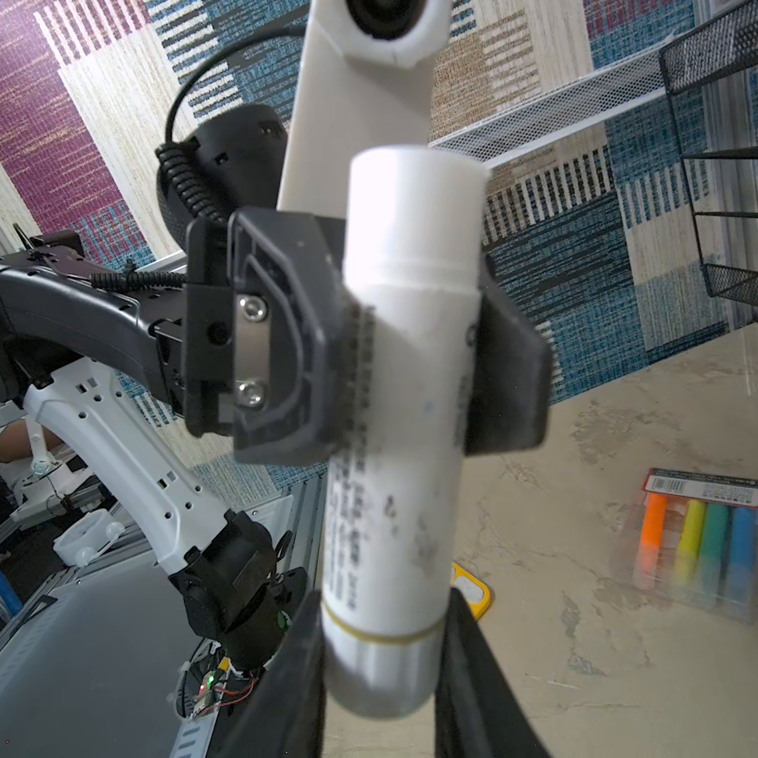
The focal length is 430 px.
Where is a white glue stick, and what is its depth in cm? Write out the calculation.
Location: (417, 196)
Edge pixels: (382, 717), (420, 146)
Apparent span = sqrt((420 - 382)^2 + (717 - 146)^2) = 572 px
True span ≈ 8.7 cm
Depth = focal length * true span / apparent span = 430 * 8.7 / 572 = 6.5 cm
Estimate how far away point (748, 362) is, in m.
0.561
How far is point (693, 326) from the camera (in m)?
0.704
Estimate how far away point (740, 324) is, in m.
0.688
